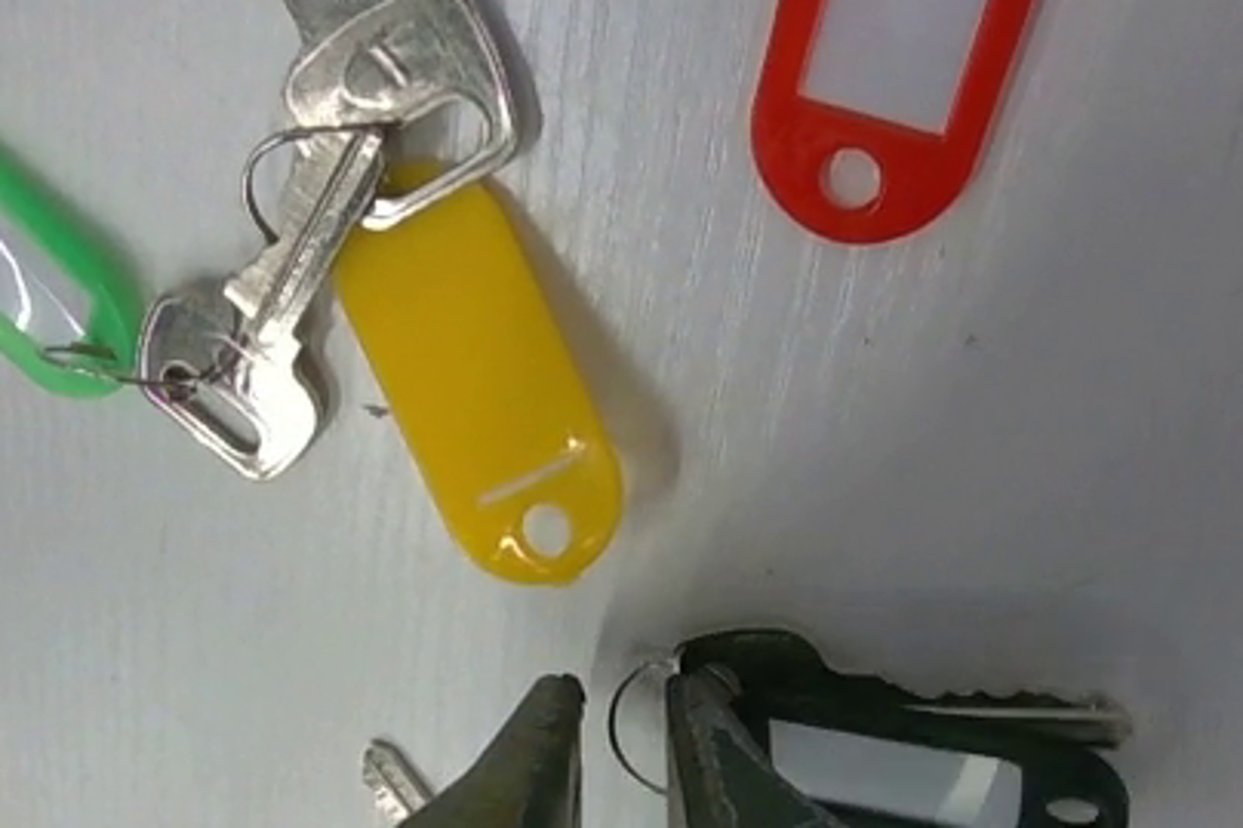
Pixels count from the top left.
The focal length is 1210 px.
Should a centred tool travel away from or towards the left side of the frame to grab the red tag seen at (869, 124)?

Away from.

If someone pokes the right side of the red tag seen at (869, 124) from the camera's perspective, does it slide closer or farther with respect to the yellow key seen at (459, 333)?

Closer.

If the gripper is at the image centre, which way, left or right, must it move in the image to get away from the green tag seen at (29, 272)?

Right.

Mirror this picture across its vertical midline: is the green tag seen at (29, 272) now left or right of centre?

Right.

